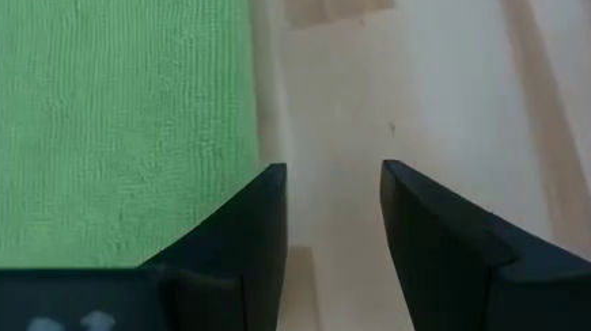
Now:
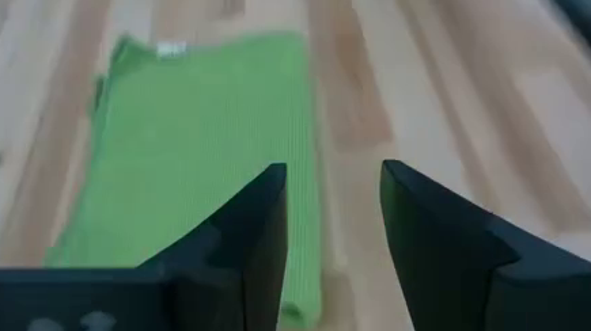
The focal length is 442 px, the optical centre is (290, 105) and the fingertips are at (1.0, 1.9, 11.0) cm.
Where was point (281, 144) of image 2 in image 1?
[194, 12]
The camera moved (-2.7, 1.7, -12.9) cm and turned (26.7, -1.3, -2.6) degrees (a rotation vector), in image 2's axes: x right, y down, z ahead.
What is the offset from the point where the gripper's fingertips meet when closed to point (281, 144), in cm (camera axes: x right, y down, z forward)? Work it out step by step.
Same point in image 1: (194, 12)
Lens distortion: small
Corrected for the turn = (194, 12) rotated by (-26.7, 1.3, 2.6) degrees = (203, 218)
Shift in x = 203 - 281 = -78 px
Pixels from centre = 203 - 290 = -87 px
Depth = (focal length * move right - pixels from centre * move ahead) / shift = (442 * (-2.7) - (-87) * (-12.9)) / (-78) = (-1193.4 - 1122.3) / (-78) = -2315.7 / (-78) = 29.7 cm
Right of the camera = (x - centre x) * depth / focal length = (281 - 290) * 29.7 / 442 = -0.6 cm
Down from the camera = (y - centre y) * depth / focal length = (144 - 105) * 29.7 / 442 = 2.6 cm
Offset = (right, down, depth) - fingertips = (-0.6, 2.6, 29.7) - (1.0, 1.9, 11.0) = (-1.6, 0.7, 18.7) cm
If I closed now, would that point be between the fingertips? no
